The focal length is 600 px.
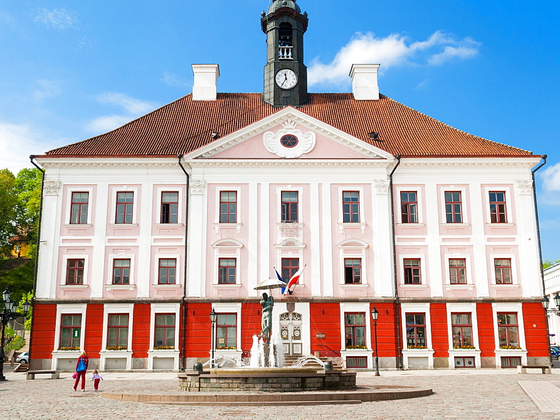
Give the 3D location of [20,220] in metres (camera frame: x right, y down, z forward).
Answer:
(-22.90, 0.91, 53.33)

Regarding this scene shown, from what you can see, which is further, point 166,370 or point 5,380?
point 166,370

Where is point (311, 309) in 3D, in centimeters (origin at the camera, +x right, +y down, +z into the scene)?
(171, 531, 3231)

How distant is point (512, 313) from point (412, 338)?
561cm

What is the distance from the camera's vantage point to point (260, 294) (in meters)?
32.4

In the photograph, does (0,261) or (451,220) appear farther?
(0,261)

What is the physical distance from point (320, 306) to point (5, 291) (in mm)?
15439

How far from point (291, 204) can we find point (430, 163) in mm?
8229

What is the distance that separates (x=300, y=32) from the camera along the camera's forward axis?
40.6 metres

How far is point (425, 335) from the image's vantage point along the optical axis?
3235cm

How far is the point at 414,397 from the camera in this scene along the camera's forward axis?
56.3 feet

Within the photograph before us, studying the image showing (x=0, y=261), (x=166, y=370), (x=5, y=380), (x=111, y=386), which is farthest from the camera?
(x=0, y=261)

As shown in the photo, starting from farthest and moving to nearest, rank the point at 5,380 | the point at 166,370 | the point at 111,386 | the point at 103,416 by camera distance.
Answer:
the point at 166,370 → the point at 5,380 → the point at 111,386 → the point at 103,416

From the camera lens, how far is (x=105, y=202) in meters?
33.8

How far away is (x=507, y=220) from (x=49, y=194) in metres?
25.7

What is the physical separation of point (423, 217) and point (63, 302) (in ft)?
66.4

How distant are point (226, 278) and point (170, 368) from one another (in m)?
5.52

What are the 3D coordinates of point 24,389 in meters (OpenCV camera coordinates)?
(-9.01, 6.34, 21.35)

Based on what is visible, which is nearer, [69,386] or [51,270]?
[69,386]

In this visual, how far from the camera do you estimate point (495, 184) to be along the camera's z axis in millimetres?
34475

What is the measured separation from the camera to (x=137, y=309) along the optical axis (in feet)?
106

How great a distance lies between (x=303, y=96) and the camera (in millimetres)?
39969

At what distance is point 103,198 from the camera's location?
3387 cm
